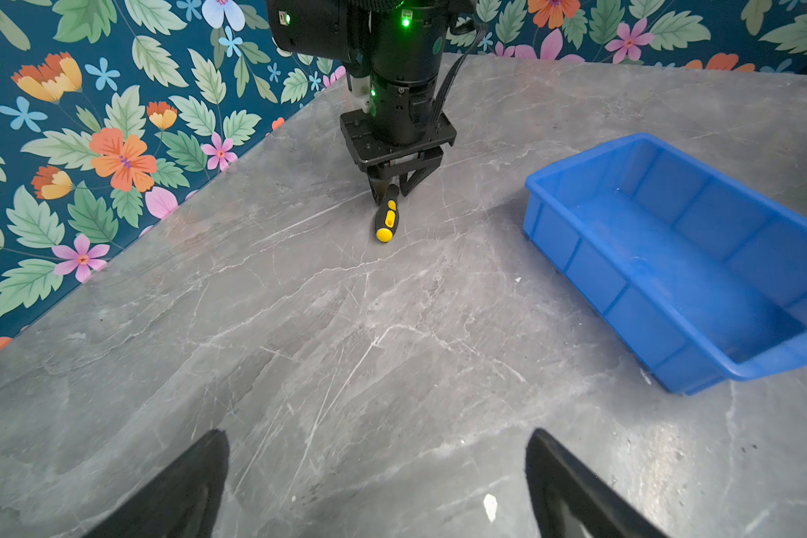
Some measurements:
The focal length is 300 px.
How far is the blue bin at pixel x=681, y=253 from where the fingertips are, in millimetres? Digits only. 340
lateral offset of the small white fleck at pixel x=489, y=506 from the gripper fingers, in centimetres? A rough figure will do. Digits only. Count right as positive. 7
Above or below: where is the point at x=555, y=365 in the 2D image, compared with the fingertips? above
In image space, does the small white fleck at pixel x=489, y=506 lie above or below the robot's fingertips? below
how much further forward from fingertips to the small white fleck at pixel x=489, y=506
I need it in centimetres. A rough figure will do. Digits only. 5
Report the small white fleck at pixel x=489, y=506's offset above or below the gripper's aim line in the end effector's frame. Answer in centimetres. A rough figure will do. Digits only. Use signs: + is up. -13
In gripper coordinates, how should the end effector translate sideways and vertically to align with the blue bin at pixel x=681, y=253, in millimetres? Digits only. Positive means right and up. [280, -24]
